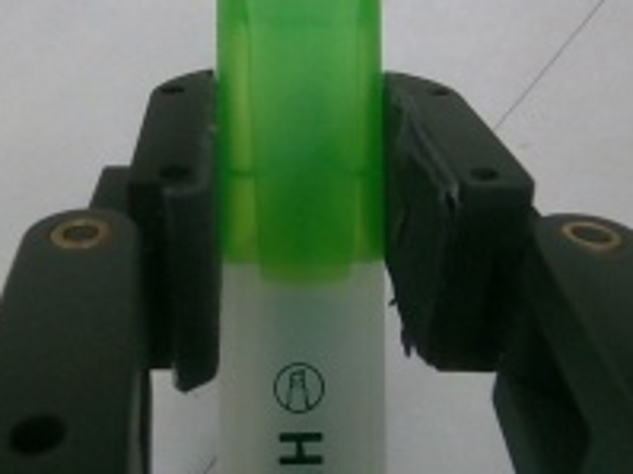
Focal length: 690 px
**Question:** Compute the depth of the highlighter at (300, 182) in camera coordinates. Measure in millimeters. No need to be exact.
**Answer:** ~87 mm

**Question:** Which one is deeper in the image, point (58, 271) or point (625, 163)?
**Answer:** point (625, 163)

**Question:** Depth ordering question: point (357, 326) in front of point (71, 335) relative to the camera? Return a boolean.
**Answer:** false

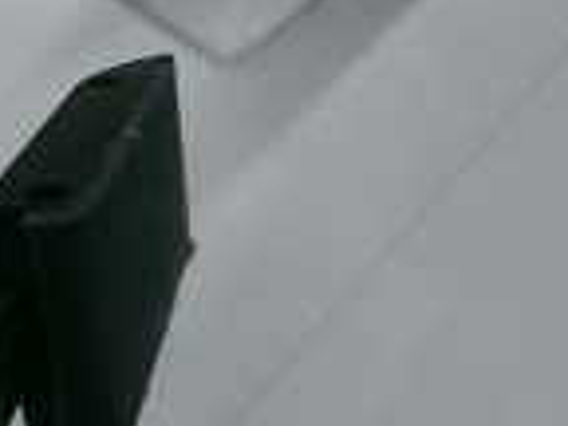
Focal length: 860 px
**Question:** Compute the depth of point (412, 84) in camera coordinates. Measure in millimeters. No need to be exact.
**Answer:** ~252 mm

**Question:** Which one is deeper in the image, point (526, 250) or point (211, 25)?
**Answer:** point (211, 25)

**Question:** Depth ordering question: point (510, 274) in front of point (45, 246) relative to the camera? Return a boolean.
**Answer:** false

